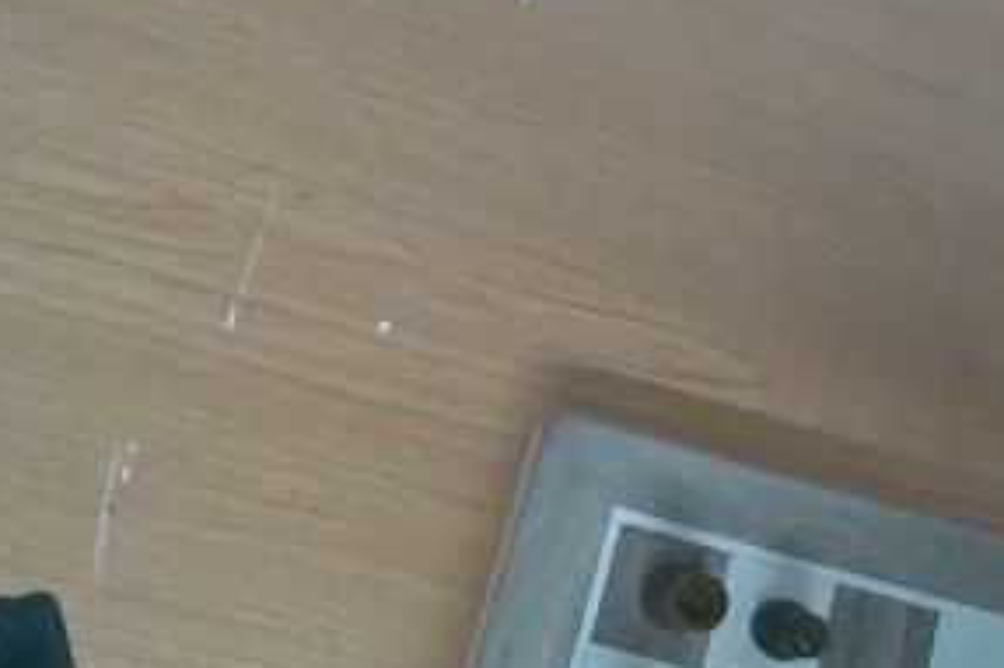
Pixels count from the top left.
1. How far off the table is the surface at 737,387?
about 0.0in
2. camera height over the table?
about 14.8in
